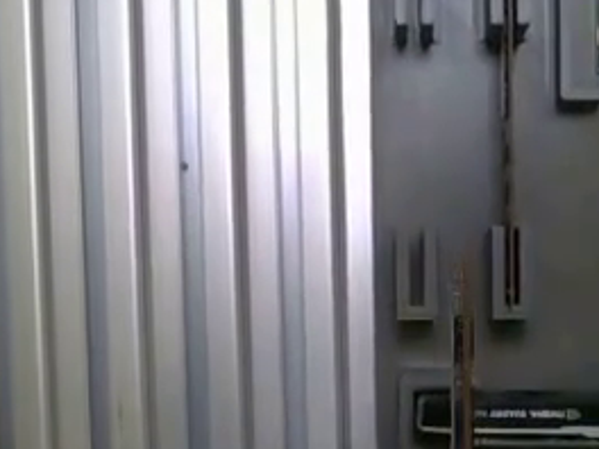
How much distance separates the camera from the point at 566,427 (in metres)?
0.274

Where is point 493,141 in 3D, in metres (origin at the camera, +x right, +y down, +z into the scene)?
(0.077, -0.032, 0.355)

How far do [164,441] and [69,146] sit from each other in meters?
0.124

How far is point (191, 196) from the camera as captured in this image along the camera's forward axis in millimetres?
371

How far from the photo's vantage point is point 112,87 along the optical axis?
1.238ft

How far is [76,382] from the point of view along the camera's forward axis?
0.369m

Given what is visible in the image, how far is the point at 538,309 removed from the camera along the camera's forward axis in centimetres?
34.7

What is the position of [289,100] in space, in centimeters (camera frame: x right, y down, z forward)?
(-0.3, -4.8, 37.0)

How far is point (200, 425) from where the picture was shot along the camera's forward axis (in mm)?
363

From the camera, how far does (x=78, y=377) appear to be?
14.54 inches

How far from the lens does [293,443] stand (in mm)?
359

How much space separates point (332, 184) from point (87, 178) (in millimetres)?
98

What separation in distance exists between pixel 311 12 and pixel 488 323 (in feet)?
0.467

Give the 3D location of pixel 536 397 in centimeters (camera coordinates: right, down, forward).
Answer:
(7.7, 5.6, 28.2)

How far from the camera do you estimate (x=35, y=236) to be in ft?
1.231

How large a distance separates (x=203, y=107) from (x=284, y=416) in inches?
5.04

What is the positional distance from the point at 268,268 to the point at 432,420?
0.354ft

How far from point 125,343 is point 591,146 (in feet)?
0.662

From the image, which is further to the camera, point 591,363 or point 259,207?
point 259,207
